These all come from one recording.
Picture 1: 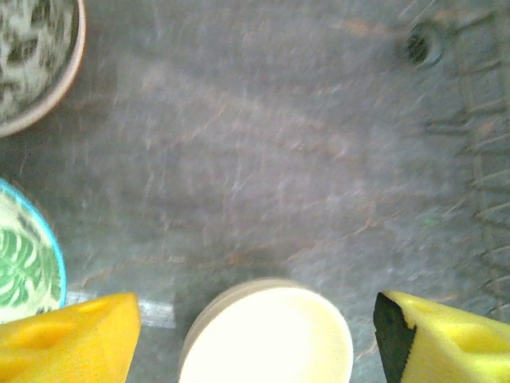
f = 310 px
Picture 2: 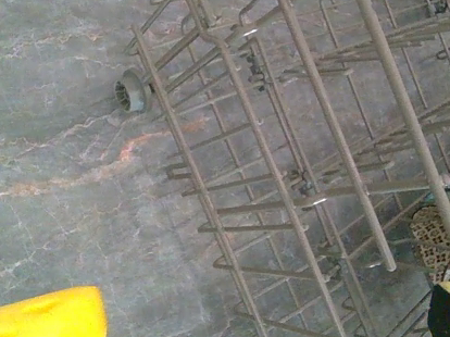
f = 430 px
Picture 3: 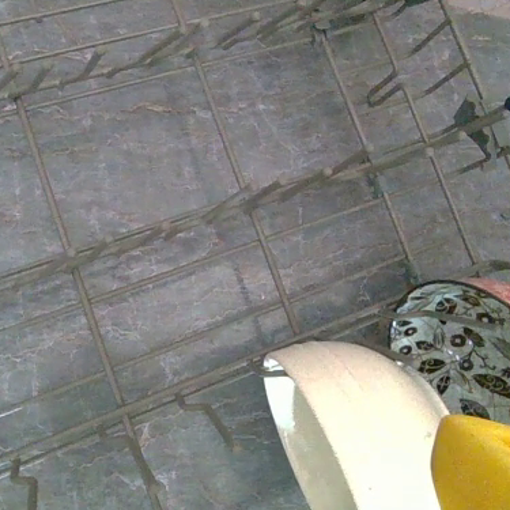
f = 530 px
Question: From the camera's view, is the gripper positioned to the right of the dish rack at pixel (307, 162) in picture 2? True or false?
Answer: false

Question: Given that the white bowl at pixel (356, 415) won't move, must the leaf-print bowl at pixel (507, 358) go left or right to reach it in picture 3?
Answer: left

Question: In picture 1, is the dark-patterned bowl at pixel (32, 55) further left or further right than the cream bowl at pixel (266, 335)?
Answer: left

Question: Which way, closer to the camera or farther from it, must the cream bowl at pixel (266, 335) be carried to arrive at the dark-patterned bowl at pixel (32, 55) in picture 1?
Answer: closer

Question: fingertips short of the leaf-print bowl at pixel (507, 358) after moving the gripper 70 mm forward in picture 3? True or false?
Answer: true

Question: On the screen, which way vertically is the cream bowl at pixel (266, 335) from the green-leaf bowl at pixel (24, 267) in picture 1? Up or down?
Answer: down

